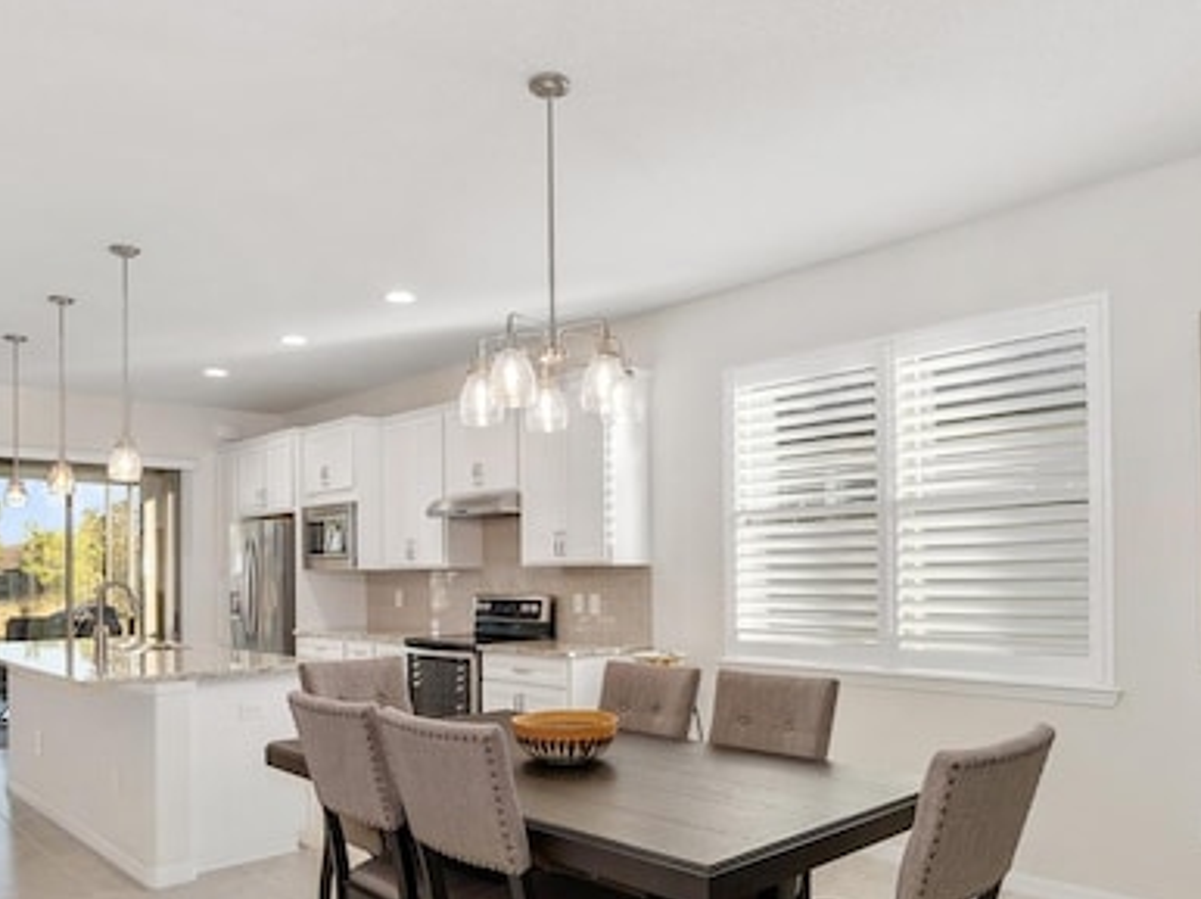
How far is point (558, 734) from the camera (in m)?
2.703
